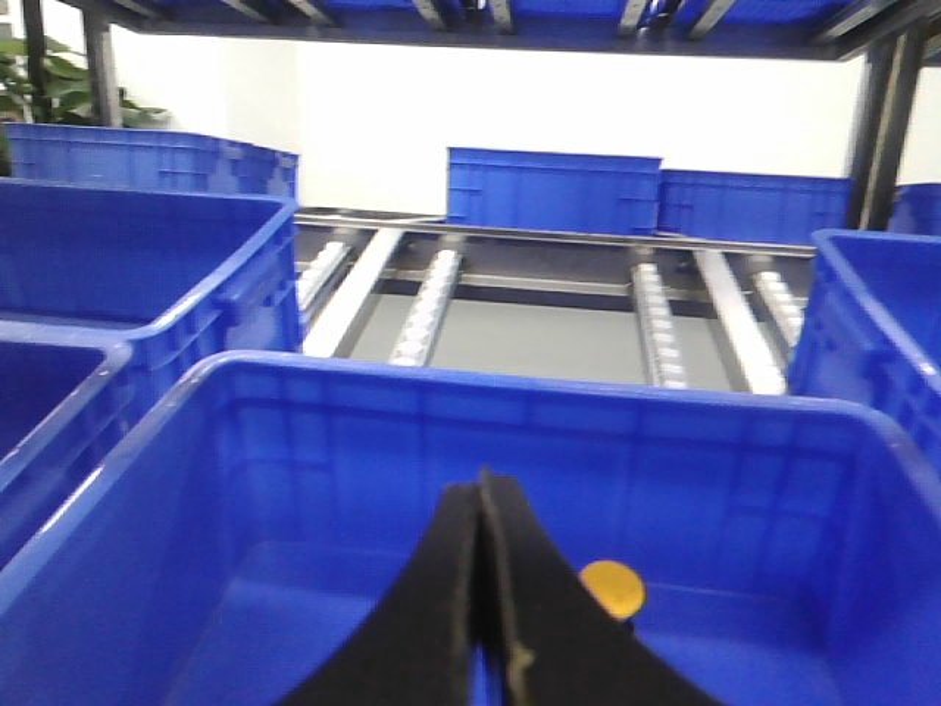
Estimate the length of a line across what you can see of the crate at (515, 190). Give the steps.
True size ≈ 39.1 cm
Edge pixels: (449, 185), (656, 197)
Size in the image = √((656 - 449)² + (197 - 185)²) = 207 px
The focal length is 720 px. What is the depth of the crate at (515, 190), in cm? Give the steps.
Depth = focal length × true size / size in the image = 720 × 39.1 / 207 = 136.0 cm
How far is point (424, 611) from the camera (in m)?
0.078
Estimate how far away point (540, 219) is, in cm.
138.3
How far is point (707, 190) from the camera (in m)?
1.601
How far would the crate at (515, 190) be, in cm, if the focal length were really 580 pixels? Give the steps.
Depth = focal length × true size / size in the image = 580 × 39.1 / 207 = 109.6 cm
